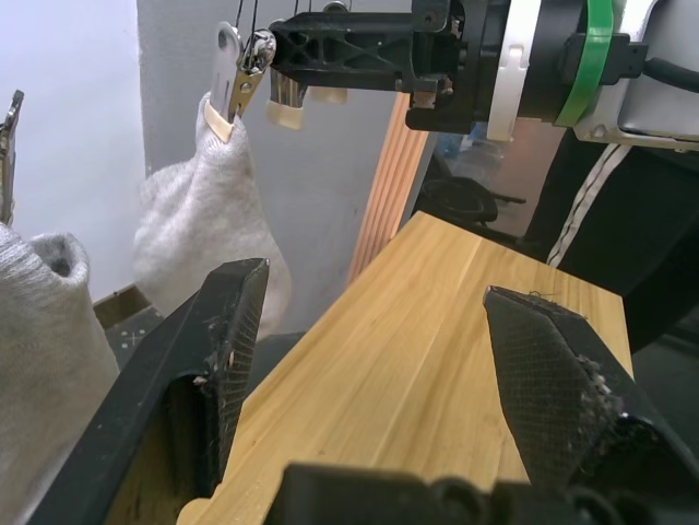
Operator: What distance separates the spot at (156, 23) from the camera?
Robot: About 795 mm.
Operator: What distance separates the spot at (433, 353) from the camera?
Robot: About 420 mm.
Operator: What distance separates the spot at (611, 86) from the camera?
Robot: About 153 mm.
